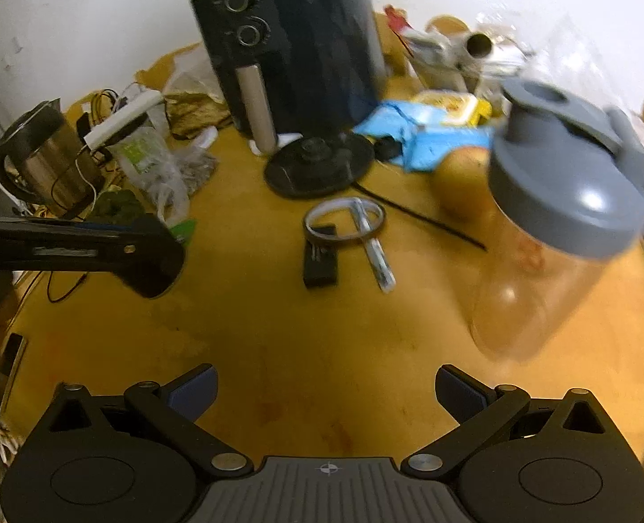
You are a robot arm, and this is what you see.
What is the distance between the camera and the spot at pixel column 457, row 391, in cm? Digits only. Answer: 10
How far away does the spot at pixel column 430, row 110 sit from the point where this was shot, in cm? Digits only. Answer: 41
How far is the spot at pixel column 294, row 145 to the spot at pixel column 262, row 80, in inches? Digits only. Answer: 4
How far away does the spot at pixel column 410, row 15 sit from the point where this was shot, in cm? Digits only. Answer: 55
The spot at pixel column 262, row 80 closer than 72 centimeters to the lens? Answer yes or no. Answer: yes
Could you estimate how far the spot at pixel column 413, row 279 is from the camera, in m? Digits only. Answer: 0.30
